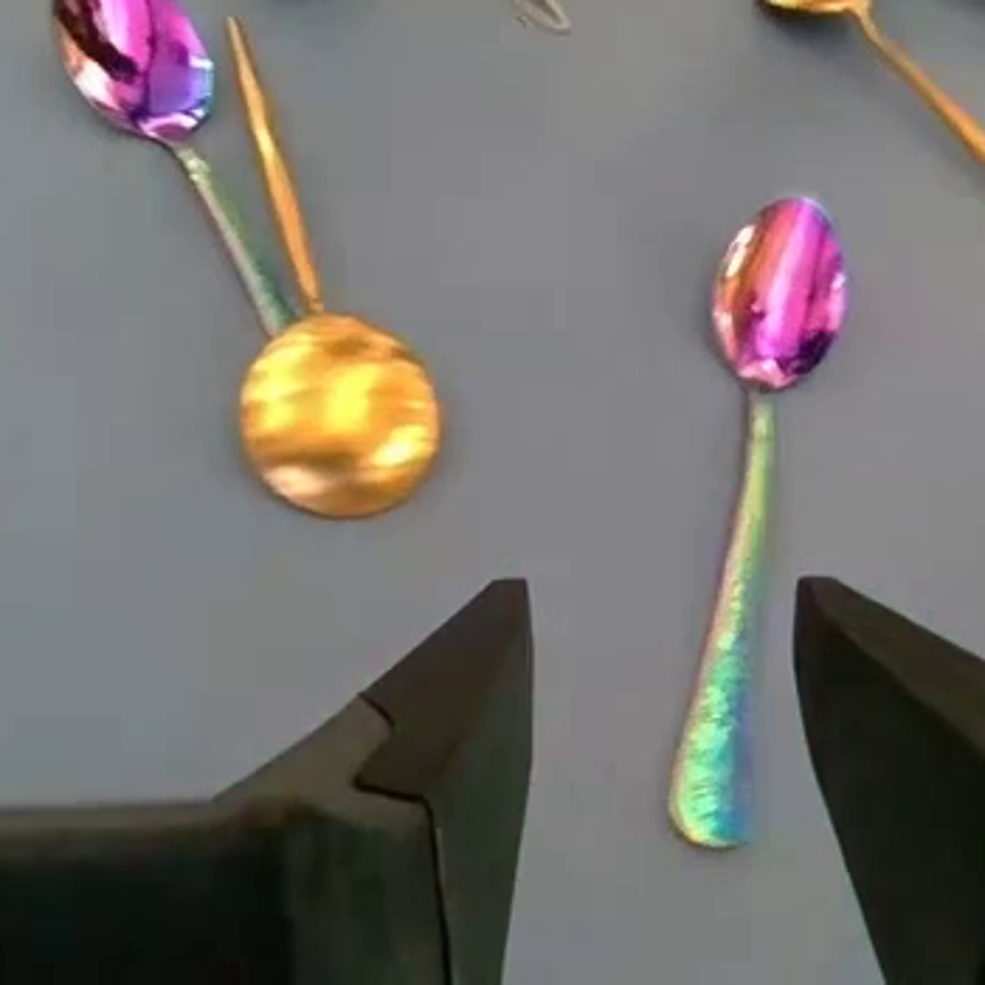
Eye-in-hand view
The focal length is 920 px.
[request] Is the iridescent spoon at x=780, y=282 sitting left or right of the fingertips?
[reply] right
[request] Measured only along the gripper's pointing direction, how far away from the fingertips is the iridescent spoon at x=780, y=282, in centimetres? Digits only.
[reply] 19.2
